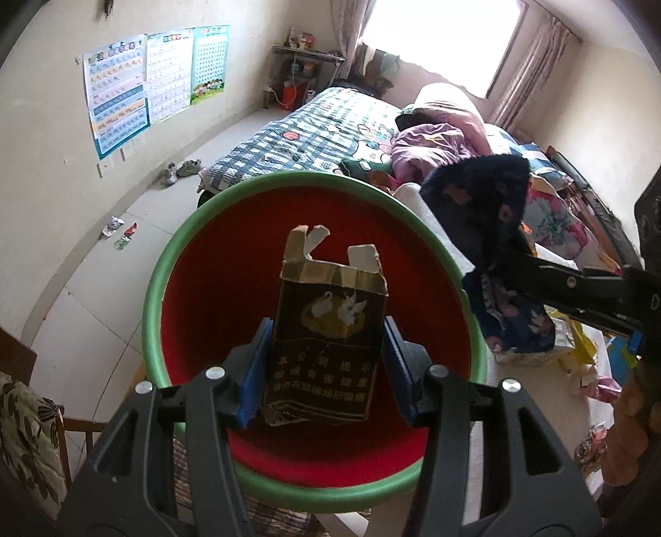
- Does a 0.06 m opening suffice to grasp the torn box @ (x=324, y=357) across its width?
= Yep.
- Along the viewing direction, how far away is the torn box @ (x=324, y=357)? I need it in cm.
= 10
